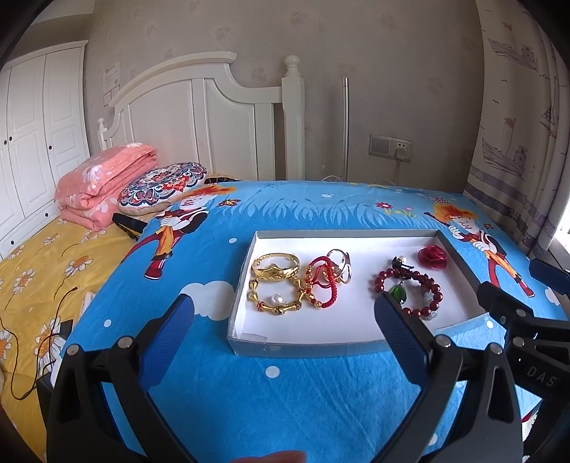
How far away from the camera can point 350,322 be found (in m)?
0.209

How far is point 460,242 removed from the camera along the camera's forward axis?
0.317m

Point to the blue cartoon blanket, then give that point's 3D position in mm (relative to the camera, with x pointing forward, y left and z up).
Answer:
(285, 392), at (152, -1, -134)

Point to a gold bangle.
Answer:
(274, 269)

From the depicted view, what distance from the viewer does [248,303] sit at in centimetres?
23.2

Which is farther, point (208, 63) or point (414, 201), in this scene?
point (208, 63)

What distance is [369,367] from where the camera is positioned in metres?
0.165

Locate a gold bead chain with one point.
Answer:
[276,297]

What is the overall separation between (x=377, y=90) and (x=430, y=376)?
0.896 m

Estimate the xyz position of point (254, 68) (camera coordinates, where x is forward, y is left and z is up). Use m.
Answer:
(0.731, 0.126, 0.700)

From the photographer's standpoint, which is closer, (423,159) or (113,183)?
(423,159)

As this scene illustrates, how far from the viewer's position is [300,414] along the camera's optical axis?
0.440 feet

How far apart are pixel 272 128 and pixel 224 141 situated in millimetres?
235

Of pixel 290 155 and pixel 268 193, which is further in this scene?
pixel 290 155

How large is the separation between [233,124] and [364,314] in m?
0.899

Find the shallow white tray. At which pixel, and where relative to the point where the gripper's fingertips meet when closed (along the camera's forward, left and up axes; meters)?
[303,347], offset (0.033, -0.016, -0.059)

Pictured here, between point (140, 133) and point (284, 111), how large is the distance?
3.008 feet

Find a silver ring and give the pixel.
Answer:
(341, 264)

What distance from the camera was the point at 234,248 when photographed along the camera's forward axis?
327 mm

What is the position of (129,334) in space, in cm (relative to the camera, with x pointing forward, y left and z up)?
(18.9, 17.9, -11.6)

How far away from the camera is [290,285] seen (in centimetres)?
25.5

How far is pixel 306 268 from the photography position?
27.7 centimetres
